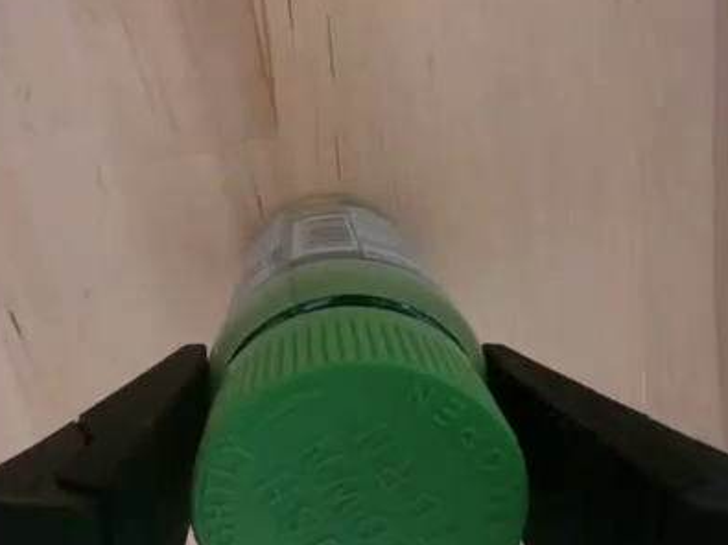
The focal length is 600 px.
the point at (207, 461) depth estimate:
8 centimeters
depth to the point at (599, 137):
16 centimeters
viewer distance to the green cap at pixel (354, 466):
8 centimeters
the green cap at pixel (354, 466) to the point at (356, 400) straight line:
1 centimeter
